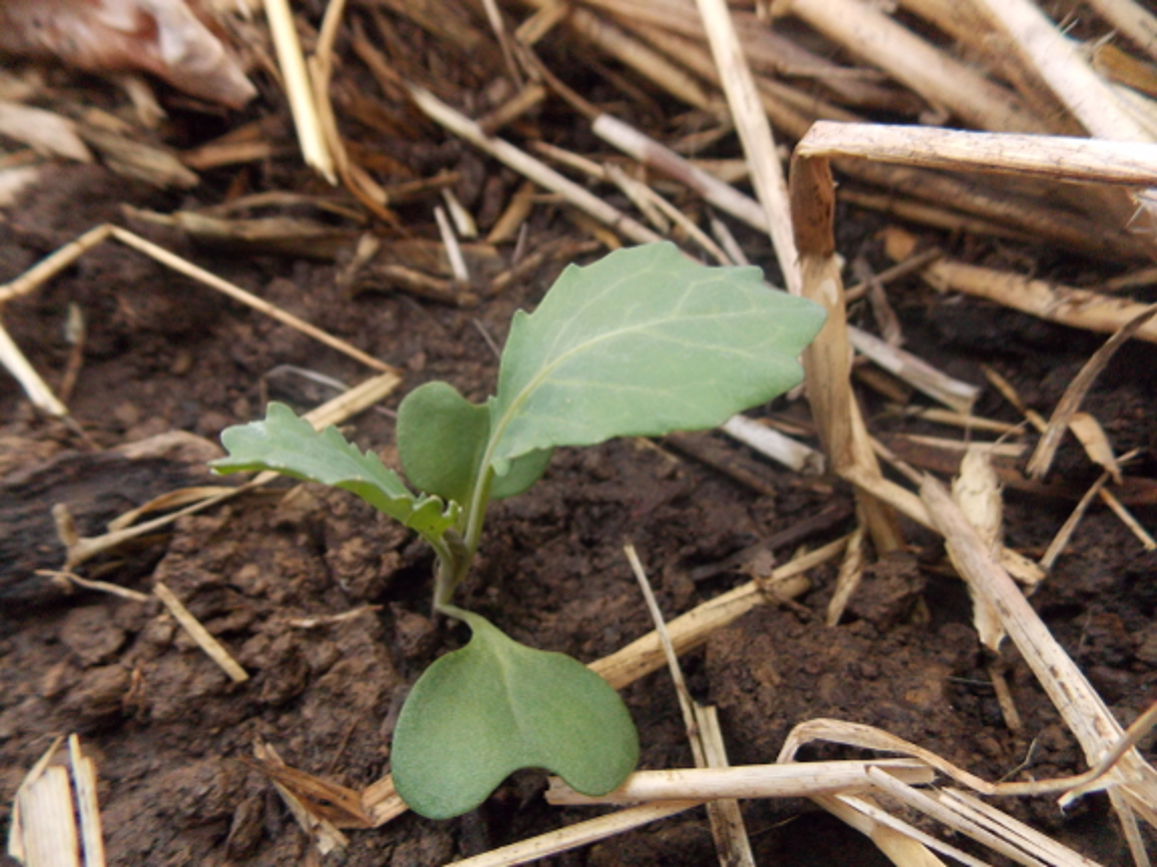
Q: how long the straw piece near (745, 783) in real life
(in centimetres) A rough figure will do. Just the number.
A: 4
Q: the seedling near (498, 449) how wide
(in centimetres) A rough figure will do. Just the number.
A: 6
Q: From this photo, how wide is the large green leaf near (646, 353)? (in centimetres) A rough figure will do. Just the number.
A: 2
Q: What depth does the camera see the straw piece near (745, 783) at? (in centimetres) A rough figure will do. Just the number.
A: 9
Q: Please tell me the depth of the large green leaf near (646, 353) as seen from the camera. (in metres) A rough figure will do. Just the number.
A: 0.10
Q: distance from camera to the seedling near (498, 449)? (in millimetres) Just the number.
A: 101
